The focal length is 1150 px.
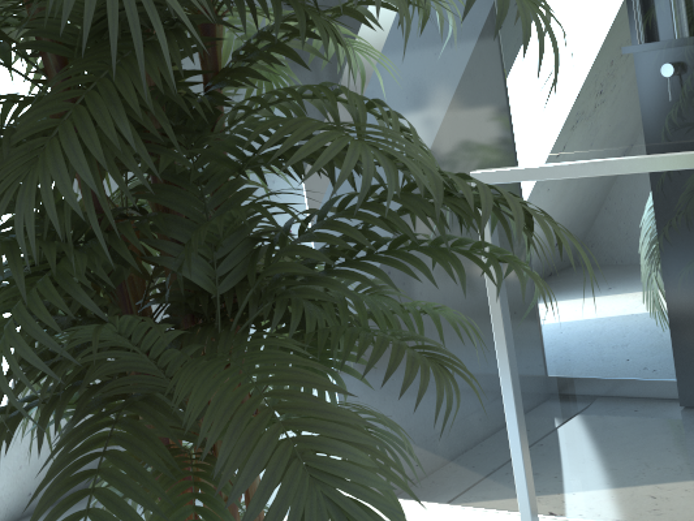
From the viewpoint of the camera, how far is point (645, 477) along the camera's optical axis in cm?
244

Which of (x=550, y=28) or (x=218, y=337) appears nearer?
(x=550, y=28)

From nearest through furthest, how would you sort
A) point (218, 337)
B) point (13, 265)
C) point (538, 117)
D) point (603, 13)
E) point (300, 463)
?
point (300, 463)
point (13, 265)
point (218, 337)
point (603, 13)
point (538, 117)

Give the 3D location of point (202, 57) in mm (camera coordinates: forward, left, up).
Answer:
(1407, 174, 245)

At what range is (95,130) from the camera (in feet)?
3.78

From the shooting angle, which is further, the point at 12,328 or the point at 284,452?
the point at 12,328

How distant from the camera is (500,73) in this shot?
8.02 ft

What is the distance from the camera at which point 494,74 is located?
2458 millimetres

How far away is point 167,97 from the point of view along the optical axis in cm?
135

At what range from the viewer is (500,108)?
8.09ft

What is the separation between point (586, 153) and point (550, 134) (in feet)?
0.31

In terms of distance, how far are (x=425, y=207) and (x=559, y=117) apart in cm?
117

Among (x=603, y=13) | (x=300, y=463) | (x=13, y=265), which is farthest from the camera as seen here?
(x=603, y=13)

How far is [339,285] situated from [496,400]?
4.66 ft

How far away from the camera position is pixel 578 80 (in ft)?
7.64

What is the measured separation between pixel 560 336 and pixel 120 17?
1470 mm

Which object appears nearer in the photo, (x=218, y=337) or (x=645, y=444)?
(x=218, y=337)

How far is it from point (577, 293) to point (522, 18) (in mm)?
1342

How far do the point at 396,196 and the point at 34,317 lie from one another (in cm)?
44

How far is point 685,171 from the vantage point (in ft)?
7.29

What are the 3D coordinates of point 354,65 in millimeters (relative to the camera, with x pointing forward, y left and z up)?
(1856, -12, 314)

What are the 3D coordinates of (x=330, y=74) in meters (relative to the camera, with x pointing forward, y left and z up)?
(2.75, 0.04, 0.44)

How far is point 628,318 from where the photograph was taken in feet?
7.80
